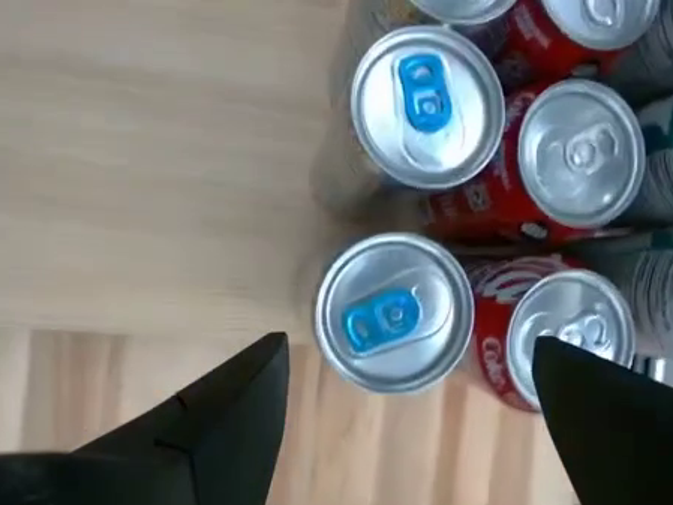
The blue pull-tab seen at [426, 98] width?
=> Width-wise, the blue pull-tab seen at [426, 98] comes in at 14 millimetres.
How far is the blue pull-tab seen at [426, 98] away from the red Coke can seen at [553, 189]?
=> The blue pull-tab seen at [426, 98] and the red Coke can seen at [553, 189] are 60 millimetres apart.
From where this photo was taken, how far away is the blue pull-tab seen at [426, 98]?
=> In this image, the depth of the blue pull-tab seen at [426, 98] is roughly 155 millimetres.
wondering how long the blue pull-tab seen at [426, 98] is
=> Physically, the blue pull-tab seen at [426, 98] is about 24 millimetres in length.
